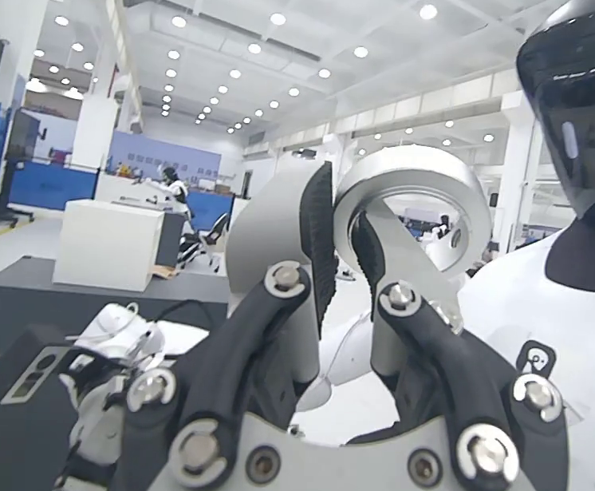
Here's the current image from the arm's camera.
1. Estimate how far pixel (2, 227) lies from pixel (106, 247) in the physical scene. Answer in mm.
The distance is about 5468 millimeters.
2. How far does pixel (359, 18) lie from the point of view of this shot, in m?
Somewhere near 6.222 meters.
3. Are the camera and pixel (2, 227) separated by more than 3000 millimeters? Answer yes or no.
Yes
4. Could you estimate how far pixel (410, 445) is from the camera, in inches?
Around 2.6 inches.
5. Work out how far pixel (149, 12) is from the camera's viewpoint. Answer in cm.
That's 715.4 centimeters.
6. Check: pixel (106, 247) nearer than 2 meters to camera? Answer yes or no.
Yes
